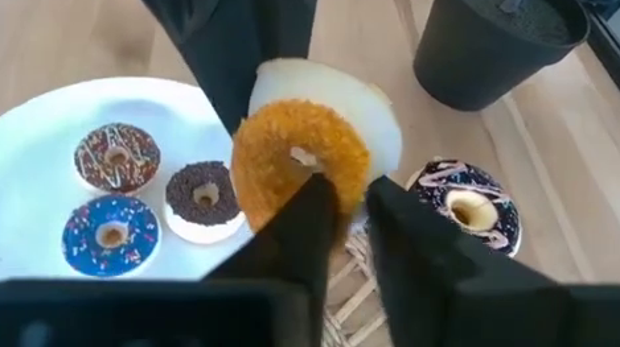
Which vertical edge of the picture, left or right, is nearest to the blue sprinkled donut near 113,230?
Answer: left
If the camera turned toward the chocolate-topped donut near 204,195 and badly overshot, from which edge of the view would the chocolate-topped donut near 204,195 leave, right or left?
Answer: right
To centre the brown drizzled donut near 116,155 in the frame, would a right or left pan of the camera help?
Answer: left
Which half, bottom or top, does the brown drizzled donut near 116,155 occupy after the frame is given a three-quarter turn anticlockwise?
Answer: top
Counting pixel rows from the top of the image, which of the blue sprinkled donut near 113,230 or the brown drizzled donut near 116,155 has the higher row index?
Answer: the blue sprinkled donut
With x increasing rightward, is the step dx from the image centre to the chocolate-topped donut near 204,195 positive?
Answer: no
